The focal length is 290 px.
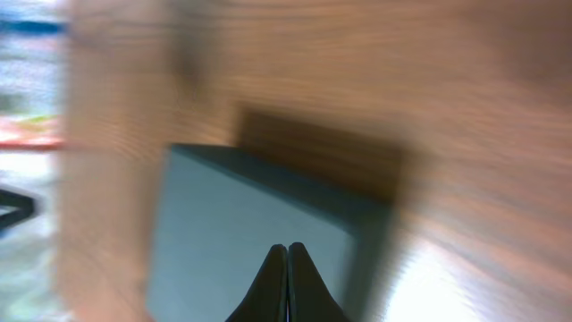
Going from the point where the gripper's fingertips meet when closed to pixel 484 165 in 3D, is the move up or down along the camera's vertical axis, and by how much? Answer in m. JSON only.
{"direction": "up", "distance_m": 0.031}

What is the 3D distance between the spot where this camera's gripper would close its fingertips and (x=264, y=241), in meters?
0.100

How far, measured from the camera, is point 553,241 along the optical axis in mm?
170

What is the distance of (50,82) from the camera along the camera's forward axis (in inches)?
28.00

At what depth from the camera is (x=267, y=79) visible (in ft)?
0.981

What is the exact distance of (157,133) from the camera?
42.7 cm

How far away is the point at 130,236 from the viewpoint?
1.585 ft

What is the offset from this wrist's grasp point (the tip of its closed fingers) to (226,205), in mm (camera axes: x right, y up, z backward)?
(-42, 1, -121)

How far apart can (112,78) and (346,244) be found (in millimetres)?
527

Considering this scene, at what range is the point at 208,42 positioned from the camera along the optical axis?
1.161 feet

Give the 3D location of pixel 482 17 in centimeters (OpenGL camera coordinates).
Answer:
(13.1, 9.4, -18.9)

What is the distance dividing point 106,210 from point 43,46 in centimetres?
46.4

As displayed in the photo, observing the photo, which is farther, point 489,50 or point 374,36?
point 374,36

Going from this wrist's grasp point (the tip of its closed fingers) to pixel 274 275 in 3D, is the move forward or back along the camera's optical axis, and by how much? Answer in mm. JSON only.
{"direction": "back", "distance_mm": 22}

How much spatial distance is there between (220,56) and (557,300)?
14.01 inches

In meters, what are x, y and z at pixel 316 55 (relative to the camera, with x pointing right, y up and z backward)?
(0.030, 0.095, -0.263)

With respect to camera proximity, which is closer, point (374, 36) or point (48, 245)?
point (374, 36)

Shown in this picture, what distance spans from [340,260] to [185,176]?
0.498 feet

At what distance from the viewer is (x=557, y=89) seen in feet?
0.551

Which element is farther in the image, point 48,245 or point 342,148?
point 48,245

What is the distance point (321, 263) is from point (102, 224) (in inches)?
21.05

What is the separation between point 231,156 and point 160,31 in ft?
0.871

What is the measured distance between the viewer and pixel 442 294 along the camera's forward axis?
20.6 cm

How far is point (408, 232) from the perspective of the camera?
0.719ft

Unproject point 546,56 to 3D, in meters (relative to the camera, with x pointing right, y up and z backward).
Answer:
(0.156, 0.061, -0.170)

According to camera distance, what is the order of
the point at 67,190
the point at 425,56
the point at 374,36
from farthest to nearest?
the point at 67,190, the point at 374,36, the point at 425,56

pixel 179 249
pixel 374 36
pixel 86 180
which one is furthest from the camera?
pixel 86 180
